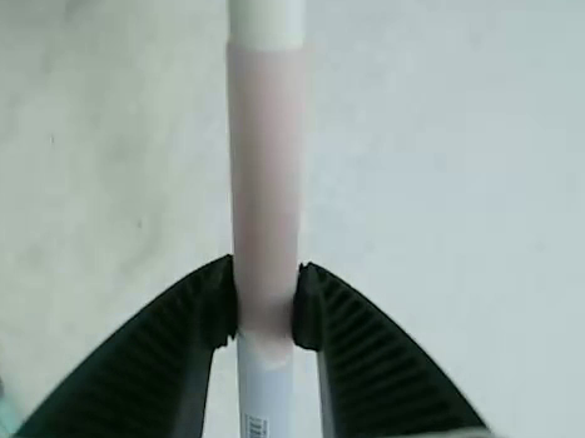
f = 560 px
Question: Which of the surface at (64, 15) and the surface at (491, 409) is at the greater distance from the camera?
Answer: the surface at (491, 409)

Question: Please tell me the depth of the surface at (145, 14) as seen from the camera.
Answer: around 19.2 cm

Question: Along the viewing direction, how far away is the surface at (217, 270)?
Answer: around 12.9 cm

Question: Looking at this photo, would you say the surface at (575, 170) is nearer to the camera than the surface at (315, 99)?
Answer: no

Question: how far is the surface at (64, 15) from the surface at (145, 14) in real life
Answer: around 2.6 cm

